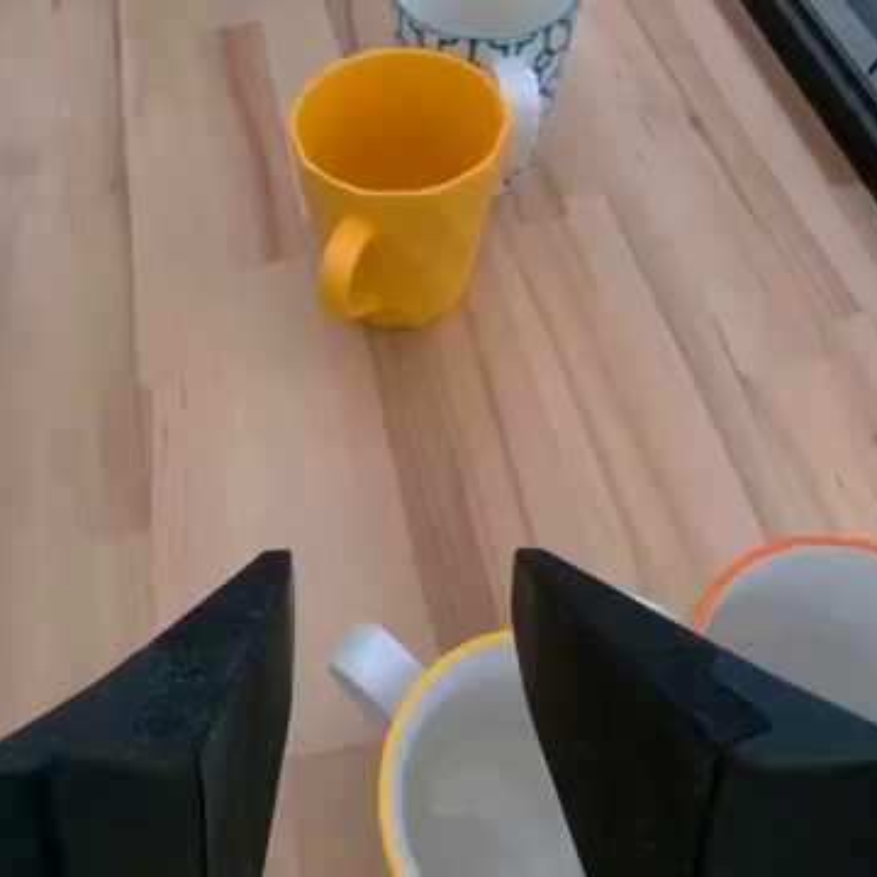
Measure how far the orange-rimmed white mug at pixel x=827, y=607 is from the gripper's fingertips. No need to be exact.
Roughly 7 inches.

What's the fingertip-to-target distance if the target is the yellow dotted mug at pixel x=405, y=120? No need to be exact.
About 12 inches.

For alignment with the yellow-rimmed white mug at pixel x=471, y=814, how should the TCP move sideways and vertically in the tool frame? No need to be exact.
That's 1 inch to the right and 6 inches down.

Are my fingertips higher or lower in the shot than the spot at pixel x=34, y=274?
The fingertips are lower in the shot.

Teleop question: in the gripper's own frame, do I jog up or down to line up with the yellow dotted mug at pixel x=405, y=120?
In the gripper's frame, the vertical direction toward the yellow dotted mug at pixel x=405, y=120 is up.

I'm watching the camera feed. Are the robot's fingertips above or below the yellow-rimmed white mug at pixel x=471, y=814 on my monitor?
The robot's fingertips appear above the yellow-rimmed white mug at pixel x=471, y=814 in the frame.

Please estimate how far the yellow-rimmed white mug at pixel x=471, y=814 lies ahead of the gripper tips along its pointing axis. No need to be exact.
Still 4 inches.

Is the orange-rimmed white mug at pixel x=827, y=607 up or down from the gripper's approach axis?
In the gripper's own frame, the vertical direction toward the orange-rimmed white mug at pixel x=827, y=607 is down.

